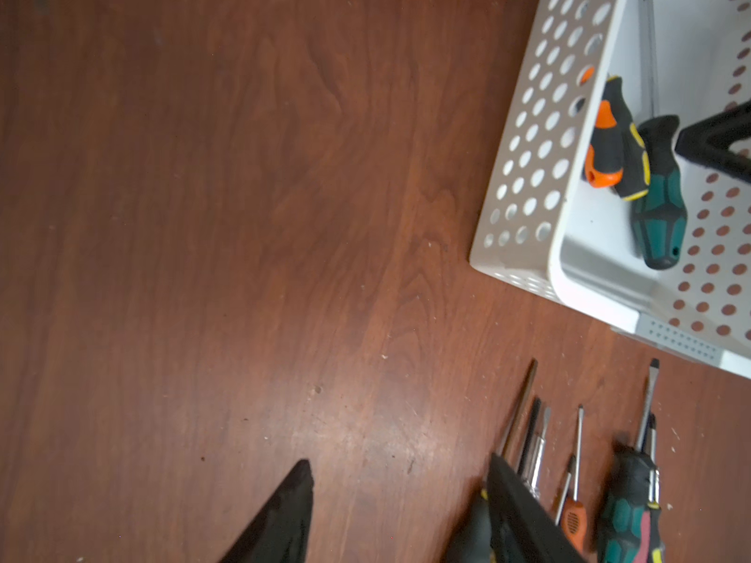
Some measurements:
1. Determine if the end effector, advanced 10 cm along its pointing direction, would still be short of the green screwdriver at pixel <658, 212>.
yep
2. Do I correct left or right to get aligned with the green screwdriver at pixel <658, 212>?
right
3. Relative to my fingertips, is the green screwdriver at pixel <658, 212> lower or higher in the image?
higher
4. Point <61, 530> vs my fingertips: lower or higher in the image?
lower
